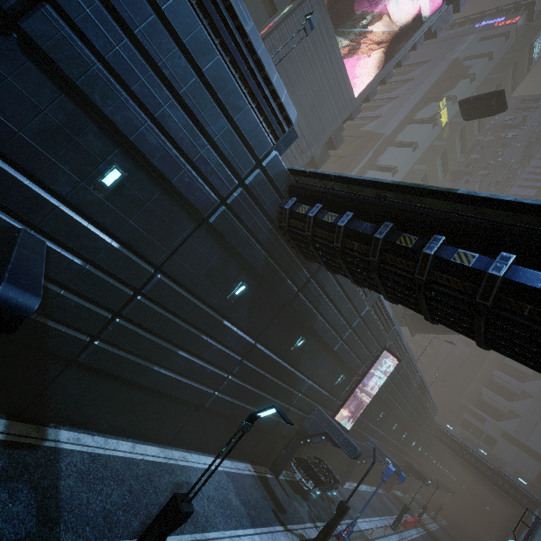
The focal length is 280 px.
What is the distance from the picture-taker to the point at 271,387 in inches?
594

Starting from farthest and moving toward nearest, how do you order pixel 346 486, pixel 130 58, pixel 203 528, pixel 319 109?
1. pixel 346 486
2. pixel 319 109
3. pixel 203 528
4. pixel 130 58

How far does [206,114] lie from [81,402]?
10.2m

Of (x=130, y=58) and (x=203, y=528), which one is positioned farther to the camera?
(x=203, y=528)

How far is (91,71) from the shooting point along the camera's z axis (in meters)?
6.53

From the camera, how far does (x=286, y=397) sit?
16.2 metres

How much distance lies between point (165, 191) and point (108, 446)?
30.4ft

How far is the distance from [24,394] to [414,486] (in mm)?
66469

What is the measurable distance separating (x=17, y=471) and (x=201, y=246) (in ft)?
25.5

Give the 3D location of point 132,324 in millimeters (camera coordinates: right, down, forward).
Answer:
(-4664, 1828, 9513)

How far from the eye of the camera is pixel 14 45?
5.87m

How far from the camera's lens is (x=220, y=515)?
37.4 feet

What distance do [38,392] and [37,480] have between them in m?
2.33

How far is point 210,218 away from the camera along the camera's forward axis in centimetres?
965

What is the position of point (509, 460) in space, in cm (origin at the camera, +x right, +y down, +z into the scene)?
(5585, 4435, 6549)

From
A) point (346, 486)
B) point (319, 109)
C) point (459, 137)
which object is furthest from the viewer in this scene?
point (459, 137)

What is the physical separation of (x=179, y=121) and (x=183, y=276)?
16.2 ft

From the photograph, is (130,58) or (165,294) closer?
(130,58)

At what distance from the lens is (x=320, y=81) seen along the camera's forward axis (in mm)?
22655

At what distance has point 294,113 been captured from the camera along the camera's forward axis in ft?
35.8

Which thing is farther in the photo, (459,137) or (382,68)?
(459,137)

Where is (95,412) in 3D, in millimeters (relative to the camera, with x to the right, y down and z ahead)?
(-6173, 5030, 9991)

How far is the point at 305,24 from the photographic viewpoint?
12.1 metres
